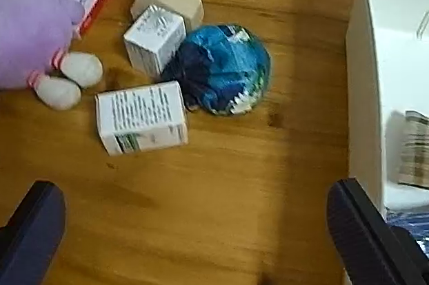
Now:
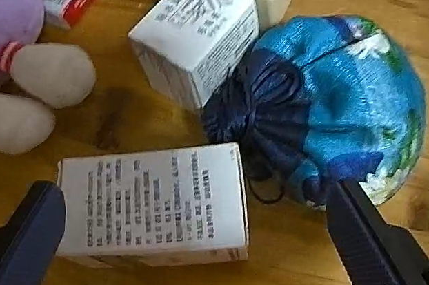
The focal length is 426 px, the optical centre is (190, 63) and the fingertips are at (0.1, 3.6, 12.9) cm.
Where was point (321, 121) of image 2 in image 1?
[215, 71]
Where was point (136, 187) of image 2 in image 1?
[135, 103]
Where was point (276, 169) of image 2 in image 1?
[196, 94]
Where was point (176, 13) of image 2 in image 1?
[146, 26]
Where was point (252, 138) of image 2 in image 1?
[183, 81]
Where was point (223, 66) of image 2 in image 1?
[169, 51]
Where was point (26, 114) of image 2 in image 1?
[69, 88]
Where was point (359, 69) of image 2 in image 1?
[233, 48]
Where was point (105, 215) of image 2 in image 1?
[121, 115]
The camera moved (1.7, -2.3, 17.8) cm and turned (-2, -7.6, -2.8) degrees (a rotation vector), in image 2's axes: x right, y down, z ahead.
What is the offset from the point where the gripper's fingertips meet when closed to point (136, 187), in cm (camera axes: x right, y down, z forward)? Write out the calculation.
Same point in image 1: (135, 103)
Lens distortion: small
Without the rotation = (135, 103) rotated by (2, 7.6, 2.8) degrees = (190, 86)
Shift in y = 86 − 187 = -101 px
Pixels from centre = 86 − 63 = 23 px
Depth = (focal length × move down − pixels from centre × move ahead) ÷ shift = (426 × (-2.3) − 23 × 17.8) ÷ (-101) = (-979.8 − 409.4) ÷ (-101) = -1389.2 ÷ (-101) = 13.8 cm
Right of the camera ≈ -1.8 cm
Down from the camera ≈ 4.2 cm
Offset = (right, down, depth) − fingertips = (-1.8, 4.2, 13.8) − (0.1, 3.6, 12.9) = (-1.9, 0.6, 0.9) cm
Between the fingers? maybe
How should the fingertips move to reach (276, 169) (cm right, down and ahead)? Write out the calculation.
Same point in image 1: (196, 94)
Lens distortion: small
Without the rotation = (196, 94) rotated by (2, 7.6, 2.8) degrees = (252, 81)
Shift in y = 81 − 169 = -88 px
Pixels from centre = 81 − 63 = 18 px
Depth = (focal length × move down − pixels from centre × move ahead) ÷ shift = (426 × (-2.3) − 18 × 17.8) ÷ (-88) = (-979.8 − 320.4) ÷ (-88) = -1300.2 ÷ (-88) = 14.8 cm
Right of the camera ≈ 3.1 cm
Down from the camera ≈ 3.8 cm
Offset = (right, down, depth) − fingertips = (3.1, 3.8, 14.8) − (0.1, 3.6, 12.9) = (3.0, 0.2, 1.9) cm
Between the fingers? no
